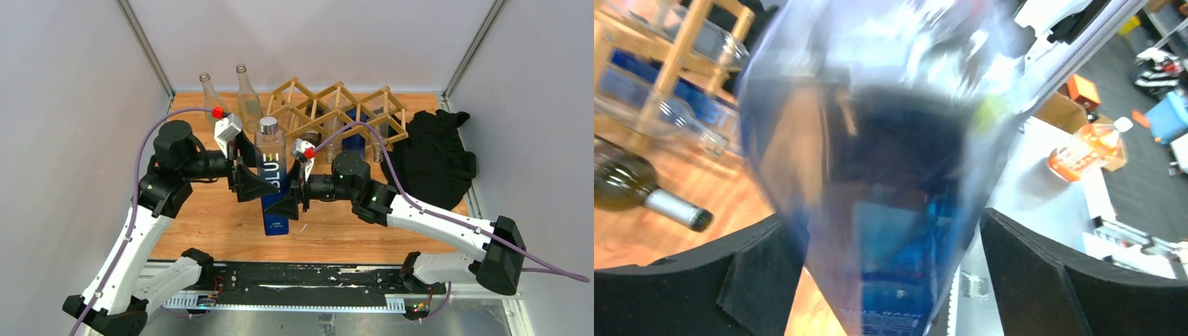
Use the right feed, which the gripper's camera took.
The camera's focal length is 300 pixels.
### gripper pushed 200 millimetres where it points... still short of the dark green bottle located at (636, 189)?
No.

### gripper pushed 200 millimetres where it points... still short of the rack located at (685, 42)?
Yes.

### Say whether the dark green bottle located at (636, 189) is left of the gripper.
Yes.

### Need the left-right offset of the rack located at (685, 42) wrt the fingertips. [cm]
28.3 to the left

